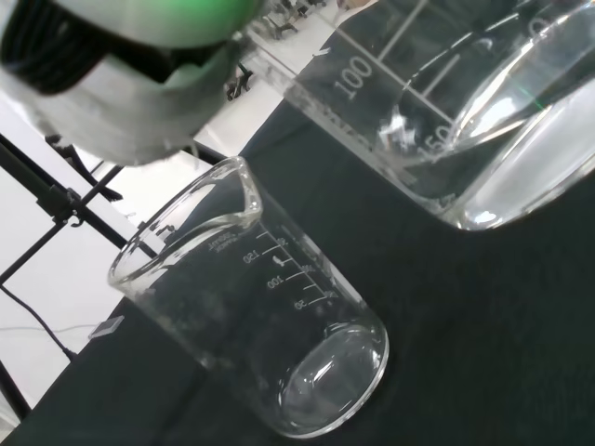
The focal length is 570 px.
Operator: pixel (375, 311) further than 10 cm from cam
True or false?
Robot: true
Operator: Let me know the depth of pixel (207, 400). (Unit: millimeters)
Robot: ~293 mm
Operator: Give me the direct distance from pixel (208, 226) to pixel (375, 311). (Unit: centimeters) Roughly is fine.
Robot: ~10 cm
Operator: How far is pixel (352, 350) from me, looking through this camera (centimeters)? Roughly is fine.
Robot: ~23 cm
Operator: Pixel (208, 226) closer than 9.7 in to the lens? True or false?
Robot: true
